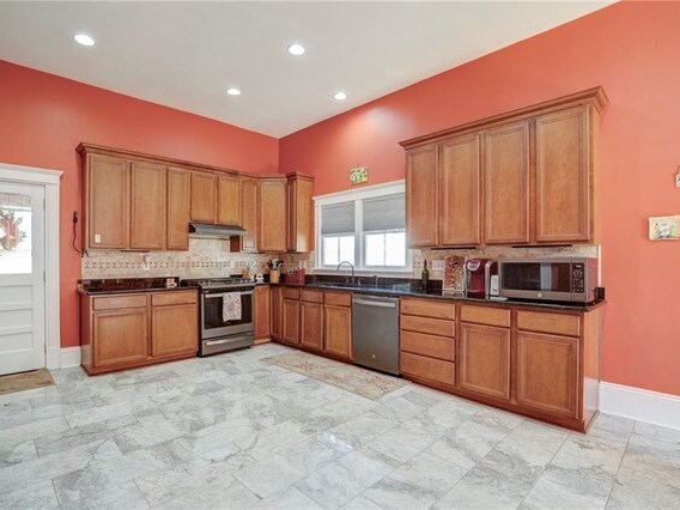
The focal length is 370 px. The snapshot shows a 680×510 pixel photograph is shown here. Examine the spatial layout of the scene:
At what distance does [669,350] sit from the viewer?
300 centimetres

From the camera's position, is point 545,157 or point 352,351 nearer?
point 545,157

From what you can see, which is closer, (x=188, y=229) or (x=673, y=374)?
(x=673, y=374)

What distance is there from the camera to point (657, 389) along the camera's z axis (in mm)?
3035

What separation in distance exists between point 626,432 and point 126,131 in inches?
241

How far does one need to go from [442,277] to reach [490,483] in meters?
2.33

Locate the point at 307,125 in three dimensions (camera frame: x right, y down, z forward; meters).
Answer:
(-0.54, -2.11, 5.94)

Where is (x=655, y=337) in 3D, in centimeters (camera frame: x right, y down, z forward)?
(254, 66, 306)

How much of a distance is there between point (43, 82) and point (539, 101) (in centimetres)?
540

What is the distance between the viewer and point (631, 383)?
315cm

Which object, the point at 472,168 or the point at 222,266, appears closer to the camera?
the point at 472,168

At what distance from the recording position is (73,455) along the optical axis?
2.39m

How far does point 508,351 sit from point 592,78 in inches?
99.4

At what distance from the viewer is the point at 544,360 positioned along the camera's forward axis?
3003 mm

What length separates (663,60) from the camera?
9.93 feet

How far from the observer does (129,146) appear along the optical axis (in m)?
4.78

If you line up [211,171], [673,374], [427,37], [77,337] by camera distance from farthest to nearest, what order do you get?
[211,171], [77,337], [427,37], [673,374]

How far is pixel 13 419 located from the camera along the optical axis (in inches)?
113

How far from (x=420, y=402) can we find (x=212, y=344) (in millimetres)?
2833

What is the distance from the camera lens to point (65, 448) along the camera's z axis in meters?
2.48

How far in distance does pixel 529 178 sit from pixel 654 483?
2304 millimetres

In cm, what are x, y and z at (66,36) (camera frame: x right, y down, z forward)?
(-267, -213, 348)

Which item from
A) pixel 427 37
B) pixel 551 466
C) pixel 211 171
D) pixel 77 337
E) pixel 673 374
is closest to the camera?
pixel 551 466
